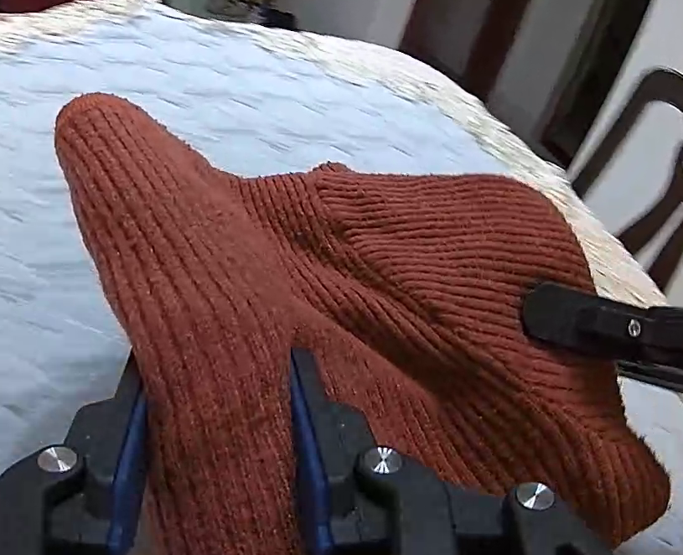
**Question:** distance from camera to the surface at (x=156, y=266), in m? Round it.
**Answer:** It's 0.11 metres away.

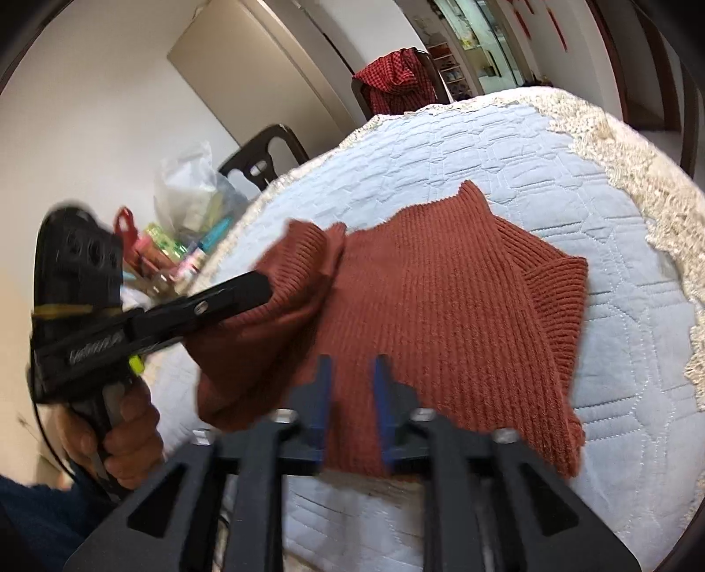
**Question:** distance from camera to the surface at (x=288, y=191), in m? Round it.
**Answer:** It's 0.55 metres away.

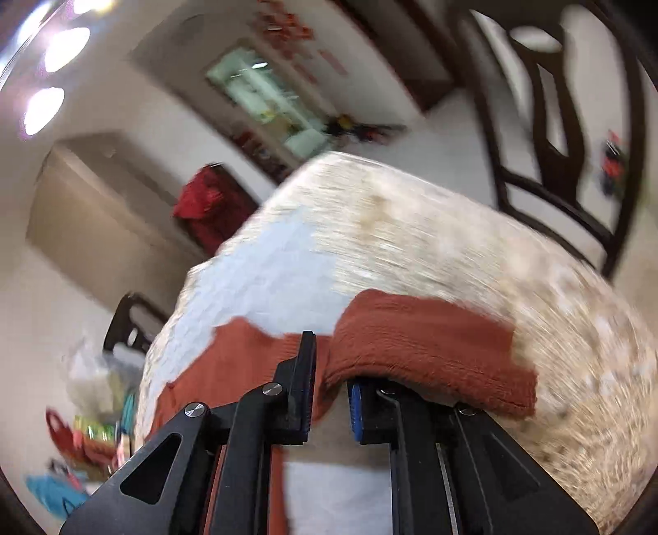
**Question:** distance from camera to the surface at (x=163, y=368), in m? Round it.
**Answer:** It's 0.45 metres away.

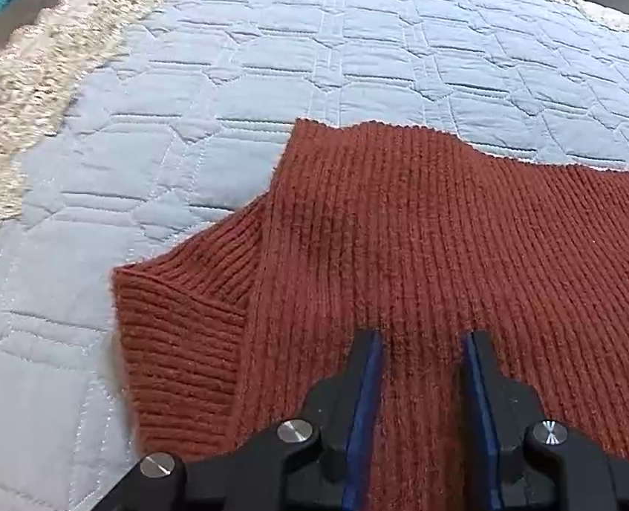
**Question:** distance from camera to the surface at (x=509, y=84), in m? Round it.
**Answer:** It's 0.27 metres away.

